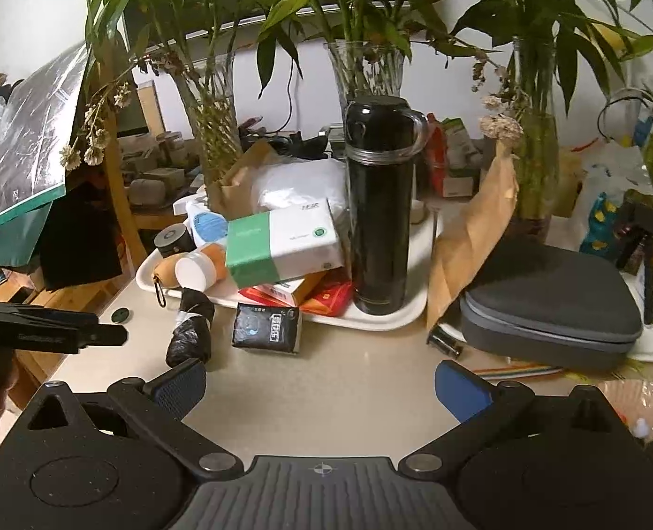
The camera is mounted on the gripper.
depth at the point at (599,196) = 0.36 m.
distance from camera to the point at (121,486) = 0.04 m.
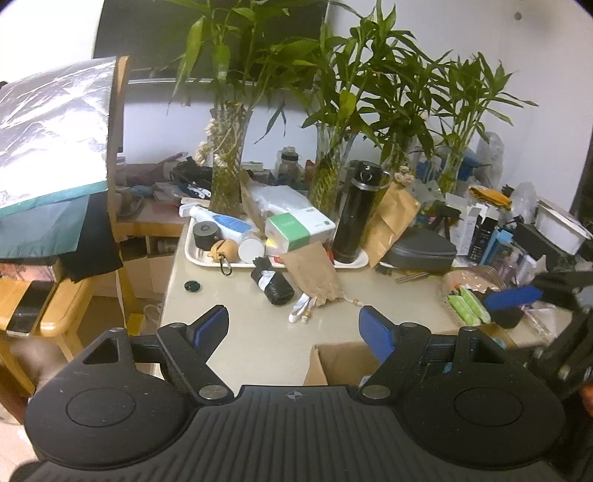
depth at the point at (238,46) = 0.46 m.
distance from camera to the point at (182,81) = 0.42 m.
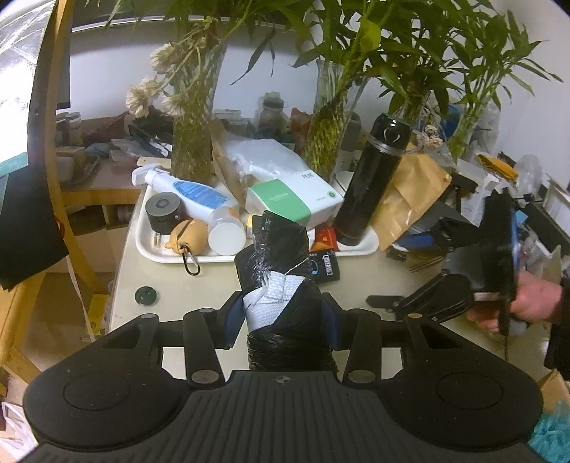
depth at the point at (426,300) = 0.24 m.
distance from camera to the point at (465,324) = 0.38 m.
